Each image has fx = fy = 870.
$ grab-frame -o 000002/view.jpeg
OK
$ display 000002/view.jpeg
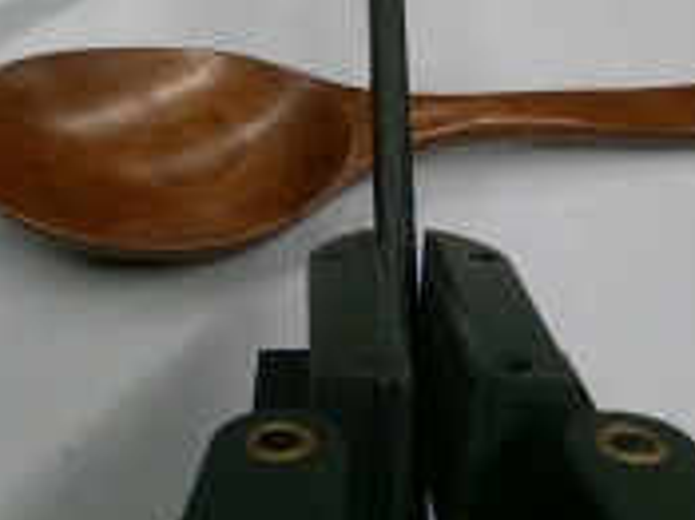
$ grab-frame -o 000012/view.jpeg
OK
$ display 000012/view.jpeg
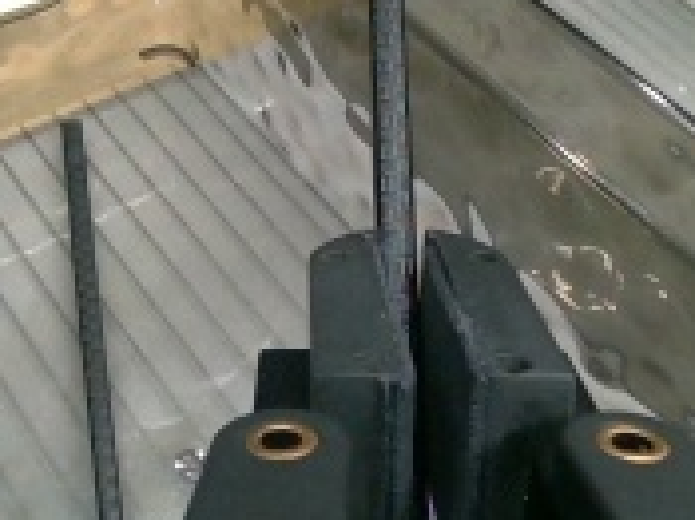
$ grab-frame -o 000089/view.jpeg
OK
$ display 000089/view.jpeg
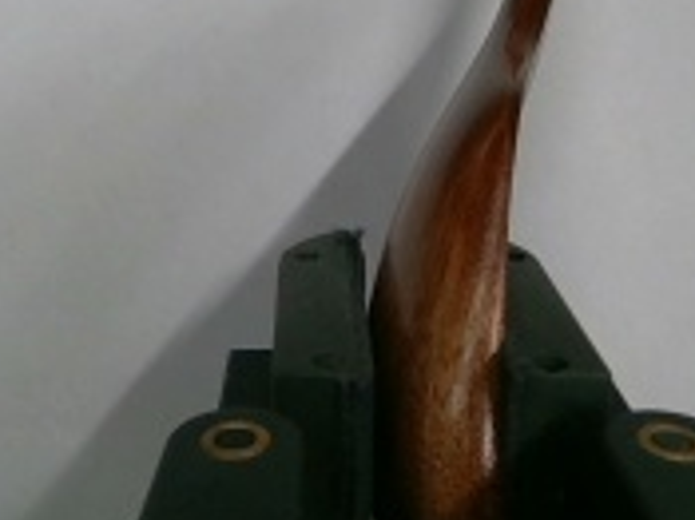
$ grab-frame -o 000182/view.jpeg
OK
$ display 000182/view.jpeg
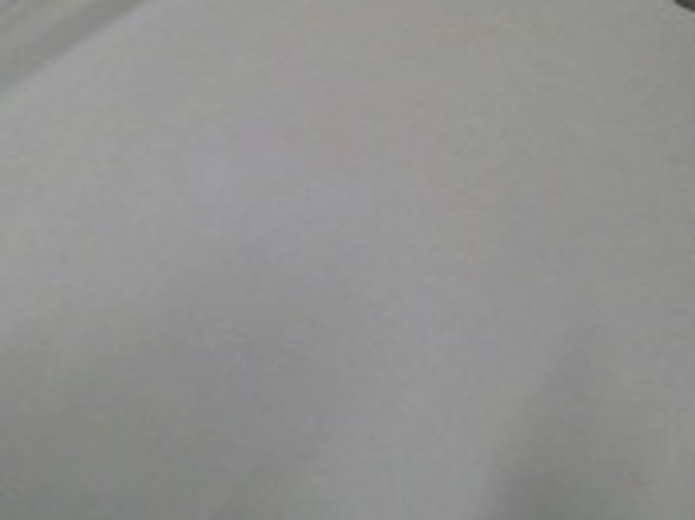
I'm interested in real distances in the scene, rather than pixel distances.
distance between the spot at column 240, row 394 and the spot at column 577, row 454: 6.1 cm.
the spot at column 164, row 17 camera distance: 22.3 cm.
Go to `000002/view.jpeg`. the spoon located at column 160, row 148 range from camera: 14.2 cm.
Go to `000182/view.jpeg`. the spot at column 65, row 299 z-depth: 16.0 cm.
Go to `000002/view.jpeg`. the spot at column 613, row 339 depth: 15.2 cm.
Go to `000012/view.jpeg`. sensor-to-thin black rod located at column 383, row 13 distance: 11.5 cm.
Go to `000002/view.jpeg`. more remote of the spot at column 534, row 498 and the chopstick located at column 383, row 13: The chopstick located at column 383, row 13.
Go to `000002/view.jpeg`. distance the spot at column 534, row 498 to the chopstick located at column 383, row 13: 6.7 cm.
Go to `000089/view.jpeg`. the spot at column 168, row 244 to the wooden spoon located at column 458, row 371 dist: 5.7 cm.
